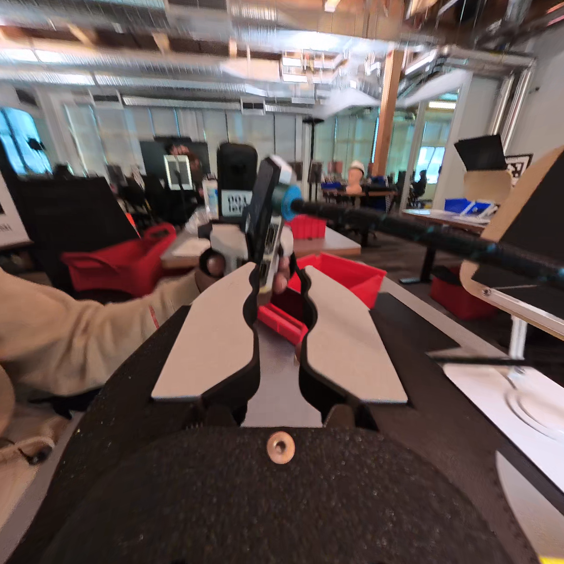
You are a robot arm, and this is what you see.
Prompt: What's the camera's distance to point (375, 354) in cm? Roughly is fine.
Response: around 8 cm

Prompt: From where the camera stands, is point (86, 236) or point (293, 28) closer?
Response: point (86, 236)

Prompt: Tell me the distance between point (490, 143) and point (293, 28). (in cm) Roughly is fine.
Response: around 287 cm

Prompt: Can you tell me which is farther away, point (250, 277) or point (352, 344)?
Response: point (250, 277)

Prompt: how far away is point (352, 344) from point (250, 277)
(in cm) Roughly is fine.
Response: around 6 cm

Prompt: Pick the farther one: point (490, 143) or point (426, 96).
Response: point (426, 96)

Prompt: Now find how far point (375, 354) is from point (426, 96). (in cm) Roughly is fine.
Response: around 653 cm

